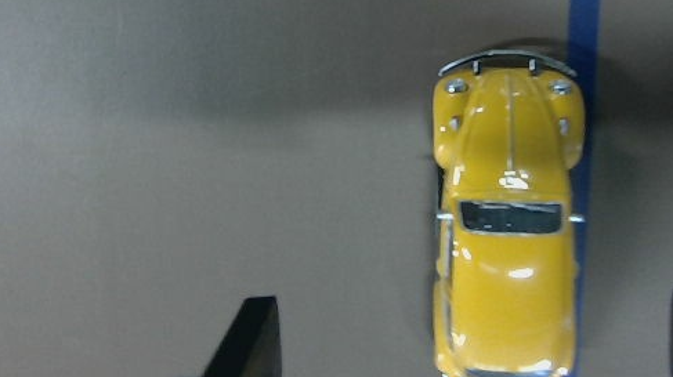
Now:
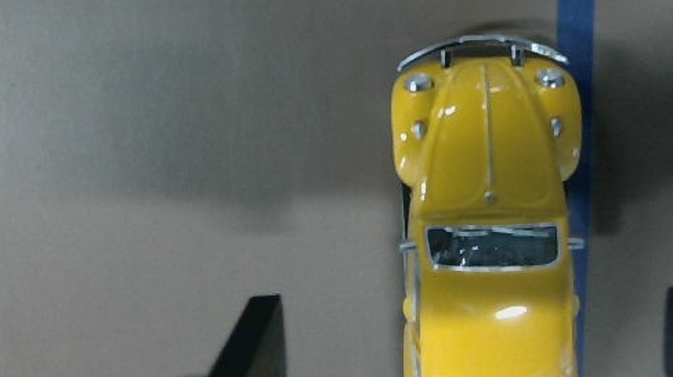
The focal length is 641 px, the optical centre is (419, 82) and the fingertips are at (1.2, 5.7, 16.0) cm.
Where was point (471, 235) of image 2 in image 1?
[494, 208]
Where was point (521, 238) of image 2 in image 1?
[533, 212]
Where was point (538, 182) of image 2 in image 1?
[548, 170]
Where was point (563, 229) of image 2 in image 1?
[566, 207]
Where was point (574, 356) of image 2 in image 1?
[573, 314]
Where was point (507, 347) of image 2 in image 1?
[520, 301]
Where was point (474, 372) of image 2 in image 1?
[494, 320]
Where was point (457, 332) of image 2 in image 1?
[481, 286]
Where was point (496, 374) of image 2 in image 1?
[511, 323]
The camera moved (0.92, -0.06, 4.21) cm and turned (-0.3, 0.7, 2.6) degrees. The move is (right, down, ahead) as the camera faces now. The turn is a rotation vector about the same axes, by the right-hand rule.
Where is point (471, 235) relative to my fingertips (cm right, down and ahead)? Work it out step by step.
Same point in image 1: (494, 208)
Lens distortion: small
Corrected for the turn = (494, 208) rotated by (0.3, -0.7, -2.6) degrees = (492, 201)
Disparity in y = 201 - 235 = -34 px
Pixels from centre = 201 - 82 = 119 px
Depth = (focal length * move down - pixels from centre * move ahead) / disparity = (641 * (-0.06) - 119 * 4.21) / (-34) = (-38.46 - 500.99) / (-34) = -539.45 / (-34) = 15.9 cm
Right of the camera = (x - centre x) * depth / focal length = (471 - 419) * 15.9 / 641 = 1.3 cm
Down from the camera = (y - centre y) * depth / focal length = (235 - 82) * 15.9 / 641 = 3.8 cm
From the fingertips = (right, down, depth) - fingertips = (1.3, 3.8, 15.9) - (1.2, 5.7, 16.0) = (0.1, -1.9, -0.1) cm
Between the fingers? no
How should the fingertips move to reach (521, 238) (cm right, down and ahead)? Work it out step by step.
Same point in image 1: (533, 212)
Lens distortion: small
Corrected for the turn = (533, 212) rotated by (0.3, -0.7, -2.6) degrees = (531, 203)
Disparity in y = 203 - 238 = -35 px
Pixels from centre = 203 - 82 = 121 px
Depth = (focal length * move down - pixels from centre * move ahead) / disparity = (641 * (-0.06) - 121 * 4.21) / (-35) = (-38.46 - 509.41) / (-35) = -547.87 / (-35) = 15.7 cm
Right of the camera = (x - centre x) * depth / focal length = (521 - 419) * 15.7 / 641 = 2.5 cm
Down from the camera = (y - centre y) * depth / focal length = (238 - 82) * 15.7 / 641 = 3.8 cm
From the fingertips = (right, down, depth) - fingertips = (2.5, 3.8, 15.7) - (1.2, 5.7, 16.0) = (1.3, -1.9, -0.3) cm
Between the fingers? no
